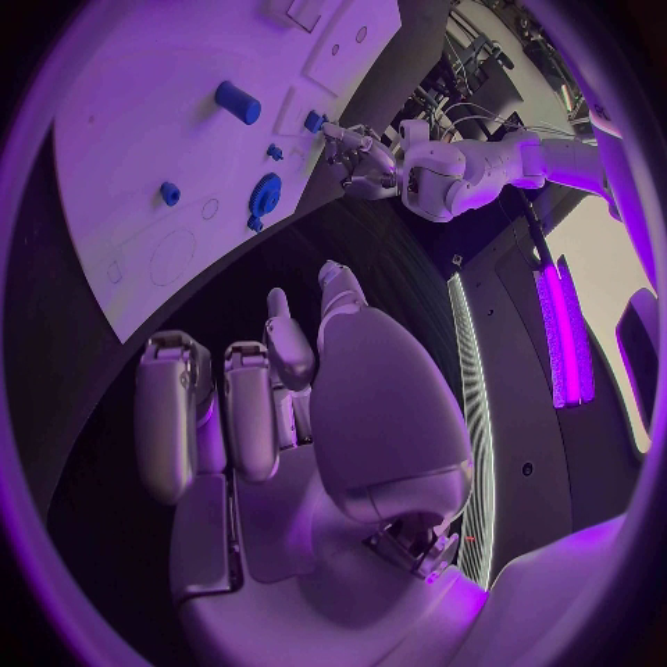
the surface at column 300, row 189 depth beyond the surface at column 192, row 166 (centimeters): 24.2
